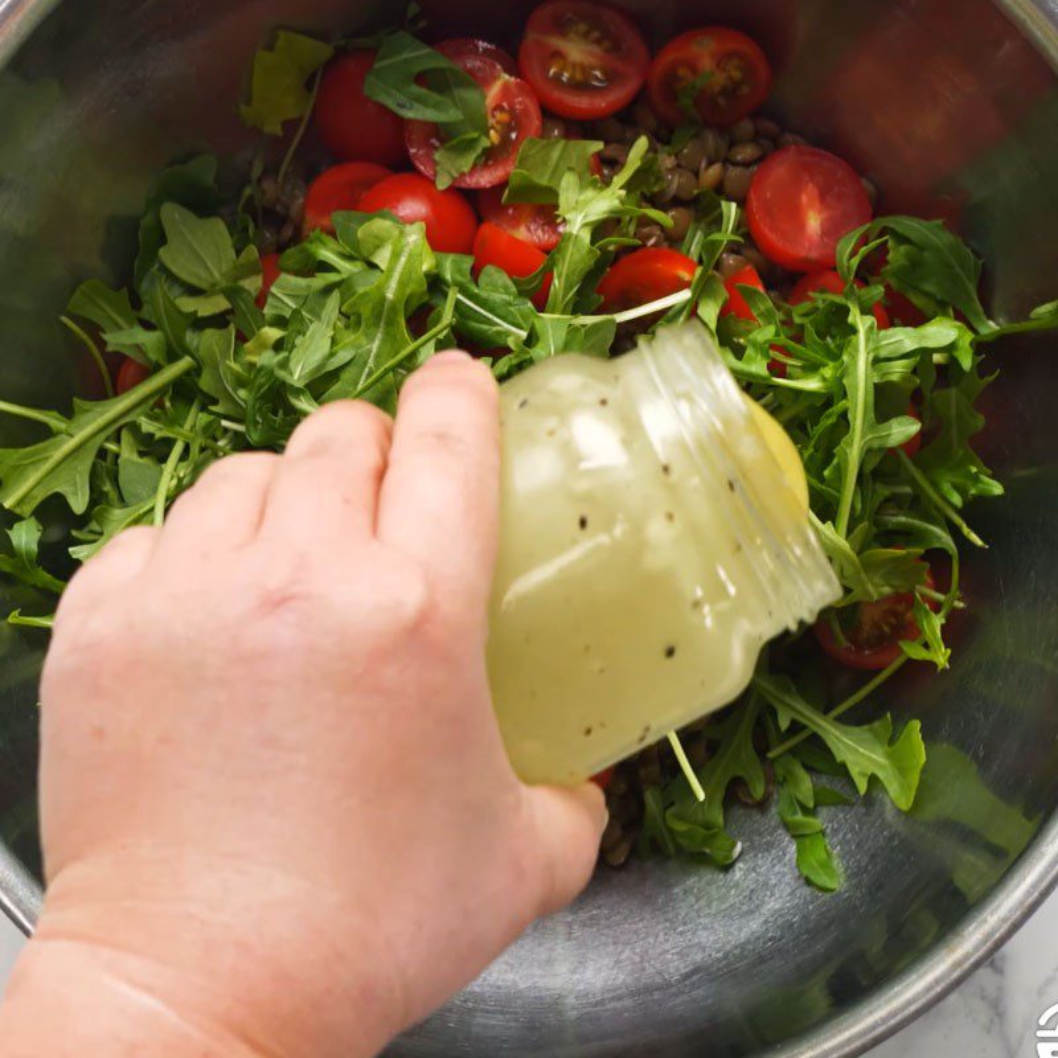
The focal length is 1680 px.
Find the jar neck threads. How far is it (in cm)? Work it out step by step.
Location: (737, 474)
Edge pixels: (660, 331), (813, 616)
Span in pixels = sqrt((813 - 660)^2 + (616 - 331)^2) = 323 px
Real span ≈ 6.3 cm
Distance = focal length * real span / span in pixels = 1680 * 6.3 / 323 = 32.8 cm
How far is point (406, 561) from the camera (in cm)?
29.8
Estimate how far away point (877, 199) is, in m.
0.474
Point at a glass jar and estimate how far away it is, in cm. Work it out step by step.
Location: (639, 550)
Edge pixels: (575, 780), (698, 324)
Span in pixels = sqrt((698 - 575)^2 + (780 - 324)^2) = 472 px
Real span ≈ 9.1 cm
Distance = focal length * real span / span in pixels = 1680 * 9.1 / 472 = 32.4 cm
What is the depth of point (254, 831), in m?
0.291
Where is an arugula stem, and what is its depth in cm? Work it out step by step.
Location: (853, 427)
Edge pixels: (843, 538), (858, 308)
Span in pixels = sqrt((858 - 843)^2 + (538 - 308)^2) = 230 px
Real span ≈ 5.7 cm
Distance = focal length * real span / span in pixels = 1680 * 5.7 / 230 = 41.6 cm
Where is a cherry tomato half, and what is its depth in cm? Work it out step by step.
Location: (501, 124)
Edge pixels: (426, 176), (528, 86)
Span in pixels = sqrt((528 - 426)^2 + (176 - 86)^2) = 136 px
Real span ≈ 3.7 cm
Distance = focal length * real span / span in pixels = 1680 * 3.7 / 136 = 45.7 cm
